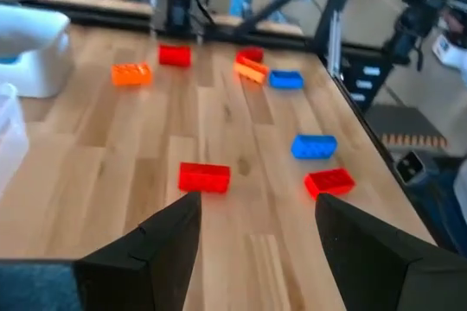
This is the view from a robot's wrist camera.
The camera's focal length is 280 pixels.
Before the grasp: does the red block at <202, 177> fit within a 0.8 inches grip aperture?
No

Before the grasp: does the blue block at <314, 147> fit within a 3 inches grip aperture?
Yes

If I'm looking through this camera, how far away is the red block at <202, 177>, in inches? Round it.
14

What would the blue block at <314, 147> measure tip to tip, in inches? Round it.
3

